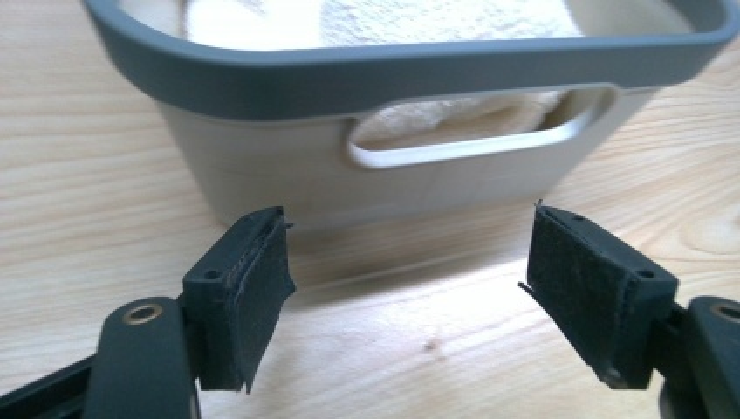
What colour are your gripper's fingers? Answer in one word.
Black
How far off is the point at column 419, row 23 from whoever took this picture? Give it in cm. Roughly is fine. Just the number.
11
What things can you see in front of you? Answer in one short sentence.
I can see a bin with a handle slot holding some fluffy cloth, resting on a wood-grain surface, with my two gripper fingers in front of it.
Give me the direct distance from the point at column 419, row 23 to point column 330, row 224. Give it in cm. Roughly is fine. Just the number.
8
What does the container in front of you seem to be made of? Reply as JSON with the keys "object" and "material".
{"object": "container", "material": "plastic"}
